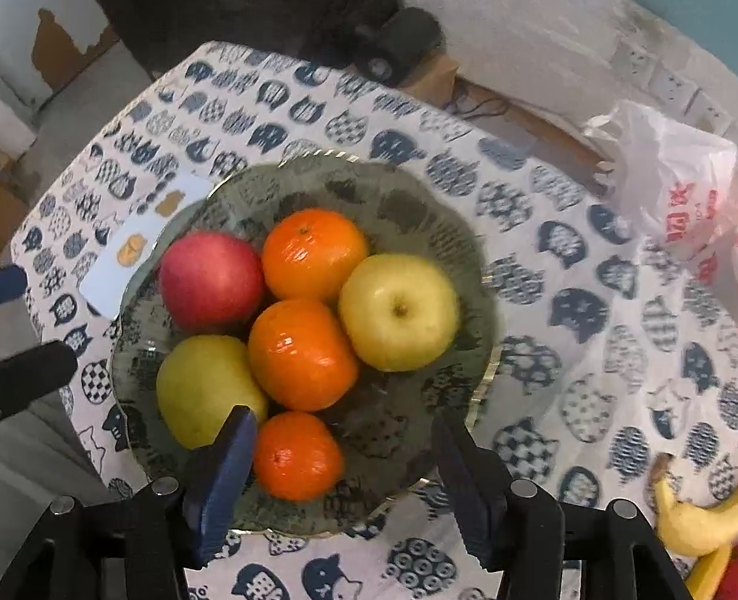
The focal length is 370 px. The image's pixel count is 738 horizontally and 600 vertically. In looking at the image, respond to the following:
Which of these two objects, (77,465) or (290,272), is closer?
(290,272)

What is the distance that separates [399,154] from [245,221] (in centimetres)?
13.9

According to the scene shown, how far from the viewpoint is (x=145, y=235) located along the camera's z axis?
292 mm

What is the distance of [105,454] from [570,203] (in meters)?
0.397

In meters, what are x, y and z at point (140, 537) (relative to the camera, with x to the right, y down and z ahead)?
(-0.046, 0.048, 0.052)

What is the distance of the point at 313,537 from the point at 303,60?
812 millimetres

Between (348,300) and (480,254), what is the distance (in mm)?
78

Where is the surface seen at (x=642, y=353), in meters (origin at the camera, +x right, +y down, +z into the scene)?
(0.184, 0.031, 0.194)

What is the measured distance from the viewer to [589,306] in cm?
20.5

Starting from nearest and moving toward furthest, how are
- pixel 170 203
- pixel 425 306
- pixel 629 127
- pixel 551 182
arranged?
1. pixel 425 306
2. pixel 551 182
3. pixel 170 203
4. pixel 629 127

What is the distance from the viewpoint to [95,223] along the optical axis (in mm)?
315

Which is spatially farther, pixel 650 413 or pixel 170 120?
pixel 170 120

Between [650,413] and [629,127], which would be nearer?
[650,413]

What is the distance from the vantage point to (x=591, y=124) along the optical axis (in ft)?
1.580

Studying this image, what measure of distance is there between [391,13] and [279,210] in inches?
28.69

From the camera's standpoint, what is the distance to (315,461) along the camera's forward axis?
16.7 cm

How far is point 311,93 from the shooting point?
0.325 meters

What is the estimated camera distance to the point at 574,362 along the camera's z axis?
0.630ft

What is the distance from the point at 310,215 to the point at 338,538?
0.198 meters

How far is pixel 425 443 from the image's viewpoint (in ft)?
0.657

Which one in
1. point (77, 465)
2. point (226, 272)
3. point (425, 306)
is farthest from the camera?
point (77, 465)

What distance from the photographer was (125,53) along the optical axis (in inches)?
54.02

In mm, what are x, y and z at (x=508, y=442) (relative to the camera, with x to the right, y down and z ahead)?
(79, 78, 183)
